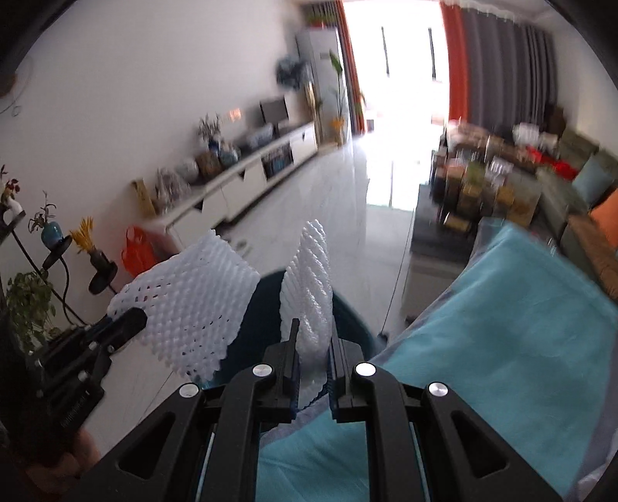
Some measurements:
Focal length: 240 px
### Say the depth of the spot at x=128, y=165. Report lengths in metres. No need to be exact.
1.12 m

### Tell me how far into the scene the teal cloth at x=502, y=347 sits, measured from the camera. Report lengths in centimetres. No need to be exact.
15 cm

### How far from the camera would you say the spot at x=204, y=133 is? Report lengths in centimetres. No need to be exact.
156 cm

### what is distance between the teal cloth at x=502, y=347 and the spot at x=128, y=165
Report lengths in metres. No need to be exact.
1.85 m

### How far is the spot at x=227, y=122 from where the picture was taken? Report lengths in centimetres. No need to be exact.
178 cm

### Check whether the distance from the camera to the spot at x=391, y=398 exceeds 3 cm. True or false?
True

